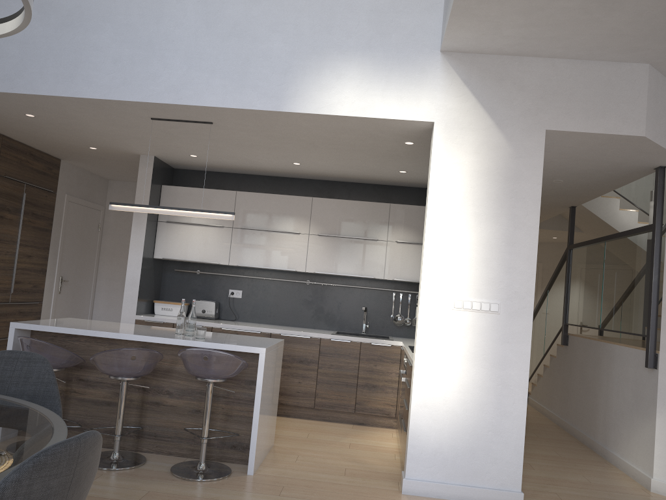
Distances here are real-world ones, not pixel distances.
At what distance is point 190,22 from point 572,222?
4700 millimetres

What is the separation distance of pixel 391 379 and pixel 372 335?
63cm

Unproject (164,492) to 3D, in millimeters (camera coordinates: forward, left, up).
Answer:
(3422, 1001, -1437)

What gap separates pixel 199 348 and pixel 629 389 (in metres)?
3.60

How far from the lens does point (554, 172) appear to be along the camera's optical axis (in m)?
5.08

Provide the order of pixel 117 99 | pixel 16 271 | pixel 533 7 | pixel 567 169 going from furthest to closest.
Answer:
pixel 16 271, pixel 567 169, pixel 117 99, pixel 533 7

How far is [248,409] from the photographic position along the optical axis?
4.11 meters

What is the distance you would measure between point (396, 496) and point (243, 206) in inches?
136

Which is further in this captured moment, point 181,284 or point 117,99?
point 181,284

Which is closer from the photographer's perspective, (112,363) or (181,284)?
(112,363)

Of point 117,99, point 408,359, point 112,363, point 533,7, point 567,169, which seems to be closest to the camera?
point 533,7

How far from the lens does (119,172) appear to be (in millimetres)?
7161

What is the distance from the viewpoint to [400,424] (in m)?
4.85

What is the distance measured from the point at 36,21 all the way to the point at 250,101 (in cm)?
172

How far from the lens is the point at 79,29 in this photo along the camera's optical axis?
422 centimetres

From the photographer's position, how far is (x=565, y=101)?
3.91 meters

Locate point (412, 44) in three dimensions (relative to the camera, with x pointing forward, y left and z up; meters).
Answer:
(4.03, -0.56, 1.43)

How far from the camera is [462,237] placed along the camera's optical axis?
12.8 ft

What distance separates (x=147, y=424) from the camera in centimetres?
416

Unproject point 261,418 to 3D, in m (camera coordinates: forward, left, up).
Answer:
(4.01, 0.50, -1.17)

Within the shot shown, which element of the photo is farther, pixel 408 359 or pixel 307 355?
pixel 307 355

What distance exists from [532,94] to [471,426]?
2.28m

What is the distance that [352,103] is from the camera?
158 inches
